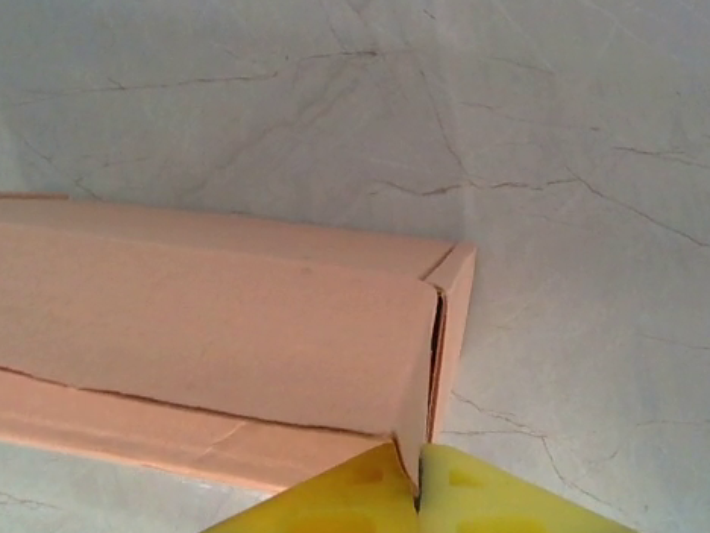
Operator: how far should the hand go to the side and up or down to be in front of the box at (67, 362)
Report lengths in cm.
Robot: You point straight at the box after moving 6.7 cm left and 0.3 cm up.
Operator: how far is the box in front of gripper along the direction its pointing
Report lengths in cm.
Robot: Along where the gripper points, the separation between its tips and the box is 2.6 cm.
